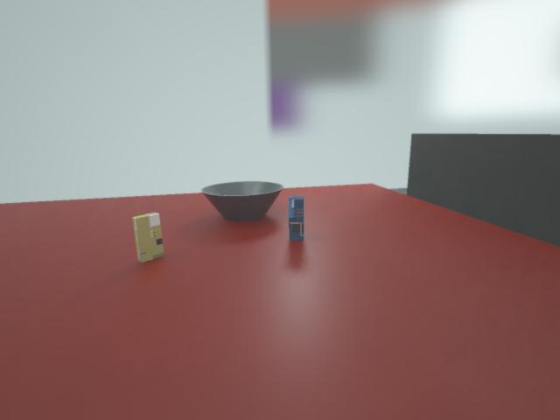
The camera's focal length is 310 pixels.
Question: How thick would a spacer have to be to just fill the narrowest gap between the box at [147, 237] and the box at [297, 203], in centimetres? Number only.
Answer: 17

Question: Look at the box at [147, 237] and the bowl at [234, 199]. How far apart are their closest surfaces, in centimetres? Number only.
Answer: 13

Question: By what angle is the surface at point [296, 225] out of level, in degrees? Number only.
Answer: 90

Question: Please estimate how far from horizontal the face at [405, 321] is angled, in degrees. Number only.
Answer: 0

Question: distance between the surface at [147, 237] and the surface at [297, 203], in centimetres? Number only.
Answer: 20

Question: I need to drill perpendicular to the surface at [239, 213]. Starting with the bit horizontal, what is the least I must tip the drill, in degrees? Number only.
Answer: 35

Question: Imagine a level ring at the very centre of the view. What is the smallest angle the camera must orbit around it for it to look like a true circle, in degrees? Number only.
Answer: 76

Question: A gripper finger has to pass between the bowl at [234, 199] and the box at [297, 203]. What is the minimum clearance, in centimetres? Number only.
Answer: 7

